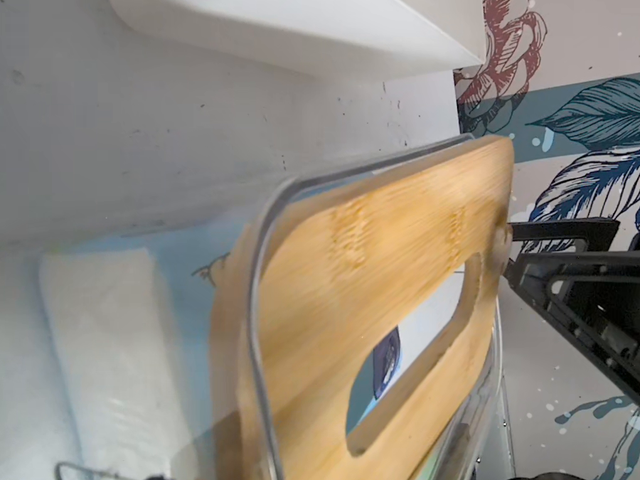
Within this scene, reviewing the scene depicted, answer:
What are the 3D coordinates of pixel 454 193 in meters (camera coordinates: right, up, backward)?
(0.044, 0.014, -0.152)

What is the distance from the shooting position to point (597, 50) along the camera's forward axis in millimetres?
550

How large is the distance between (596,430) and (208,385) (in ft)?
2.526

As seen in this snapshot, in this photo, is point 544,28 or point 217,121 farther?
point 544,28

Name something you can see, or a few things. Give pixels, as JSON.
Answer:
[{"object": "white tissue paper", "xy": [102, 347]}]

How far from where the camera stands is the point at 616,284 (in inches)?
7.94

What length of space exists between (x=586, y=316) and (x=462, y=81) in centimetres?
50.4

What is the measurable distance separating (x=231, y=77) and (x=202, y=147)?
1.60 inches

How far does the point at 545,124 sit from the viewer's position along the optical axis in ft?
1.979

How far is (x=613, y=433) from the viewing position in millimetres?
668

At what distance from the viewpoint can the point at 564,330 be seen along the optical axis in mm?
188

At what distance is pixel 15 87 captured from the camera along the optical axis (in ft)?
0.508

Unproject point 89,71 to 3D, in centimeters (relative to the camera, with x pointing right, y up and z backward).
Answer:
(-8.0, 5.6, -17.6)

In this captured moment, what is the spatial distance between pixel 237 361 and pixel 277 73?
0.218 meters

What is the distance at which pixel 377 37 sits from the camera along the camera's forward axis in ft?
0.713

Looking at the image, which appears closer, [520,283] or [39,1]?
[39,1]

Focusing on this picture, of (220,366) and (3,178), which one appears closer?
(220,366)

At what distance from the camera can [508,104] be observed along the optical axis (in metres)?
0.621
